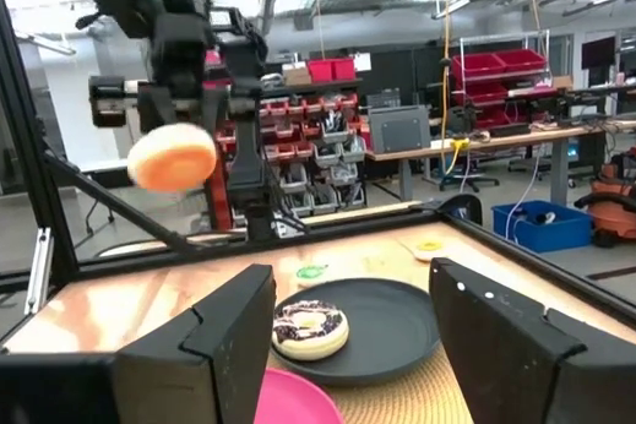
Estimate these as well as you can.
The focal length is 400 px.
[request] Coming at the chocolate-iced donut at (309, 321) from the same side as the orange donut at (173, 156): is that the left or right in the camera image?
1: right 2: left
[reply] 2: left
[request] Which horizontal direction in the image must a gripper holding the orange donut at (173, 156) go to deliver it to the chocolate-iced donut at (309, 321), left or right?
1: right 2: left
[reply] 1: right
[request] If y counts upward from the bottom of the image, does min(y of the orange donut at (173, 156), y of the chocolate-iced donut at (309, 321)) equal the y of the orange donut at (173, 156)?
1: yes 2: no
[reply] 2: no
